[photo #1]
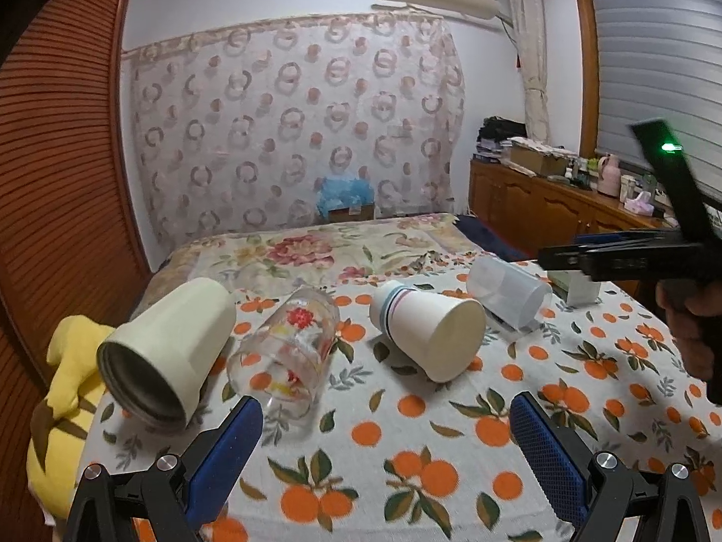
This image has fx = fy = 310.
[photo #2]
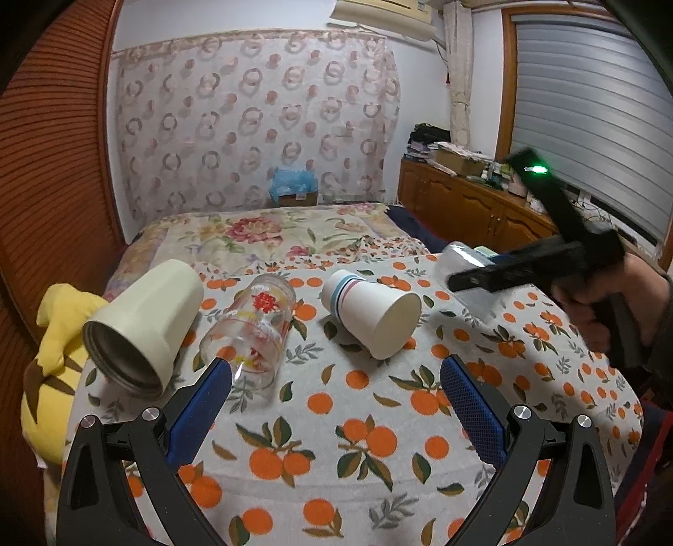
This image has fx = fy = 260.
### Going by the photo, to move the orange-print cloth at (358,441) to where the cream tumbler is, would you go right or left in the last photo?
left

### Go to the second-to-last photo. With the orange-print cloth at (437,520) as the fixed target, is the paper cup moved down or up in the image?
down

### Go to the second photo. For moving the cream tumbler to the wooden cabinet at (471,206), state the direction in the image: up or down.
up

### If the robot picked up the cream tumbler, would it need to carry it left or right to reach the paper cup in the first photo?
right

